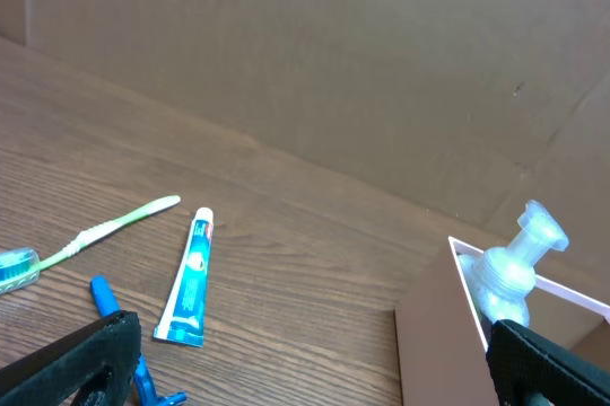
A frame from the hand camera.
(1) Find the distance between the toothbrush and the camera. Measure in m. Tell me briefly.
Solution: It's about 0.234 meters away.
(2) Can you tell how far the blue razor @ [102, 292] is from the camera, in m? Tell me briefly.
Solution: Somewhere near 0.254 meters.
(3) how much do we shift the wrist sideways to center the fingers on the blue razor @ [102, 292]
Measure in m. Tell me briefly.
Solution: Around 0.146 meters left.
(4) Relative to my fingertips, how far to the side is the toothpaste tube, in m? Tell me briefly.
Solution: Estimate: 0.093 meters left.
(5) How much does the wrist need to advance for the fingertips to be even with the toothpaste tube, in m? Tell me briefly.
Solution: Close to 0.123 meters.
